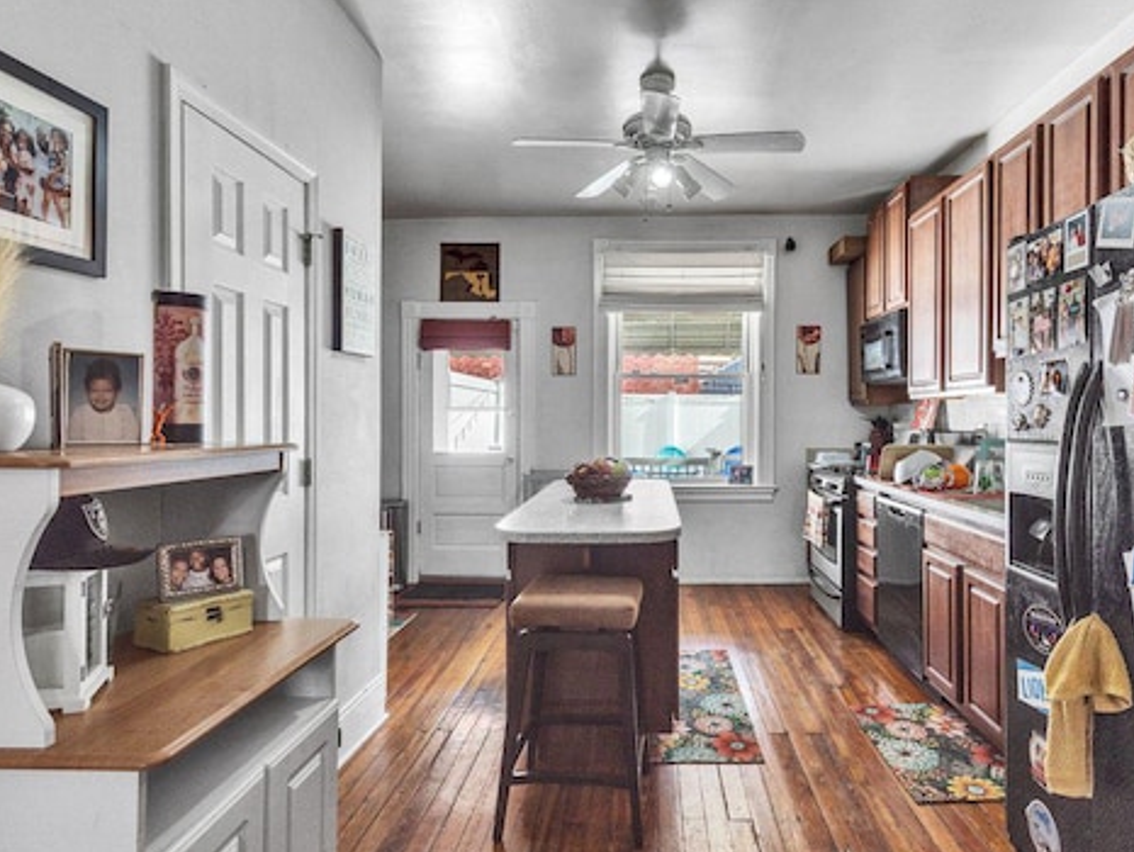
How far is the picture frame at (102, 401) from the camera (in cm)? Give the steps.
Endpoints: (96, 350), (96, 445)
True size ≈ 16.9 cm
Apparent size = 445 - 350 = 95 px
Focal length ≈ 760 px
Depth = focal length × true size / apparent size = 760 × 16.9 / 95 = 135.2 cm
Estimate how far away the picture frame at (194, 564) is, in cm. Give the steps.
Endpoints: (156, 573), (243, 563)
True size ≈ 17.4 cm
Apparent size = √((243 - 156)² + (573 - 563)²) = 88 px
Depth = focal length × true size / apparent size = 760 × 17.4 / 88 = 150.3 cm
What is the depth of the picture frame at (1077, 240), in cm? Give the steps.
Endpoints: (1077, 212), (1077, 270)
True size ≈ 13.9 cm
Apparent size = 270 - 212 = 58 px
Depth = focal length × true size / apparent size = 760 × 13.9 / 58 = 182.1 cm
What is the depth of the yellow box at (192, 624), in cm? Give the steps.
Endpoints: (132, 631), (253, 615)
True size ≈ 23.3 cm
Apparent size = √((253 - 132)² + (631 - 615)²) = 122 px
Depth = focal length × true size / apparent size = 760 × 23.3 / 122 = 145.1 cm
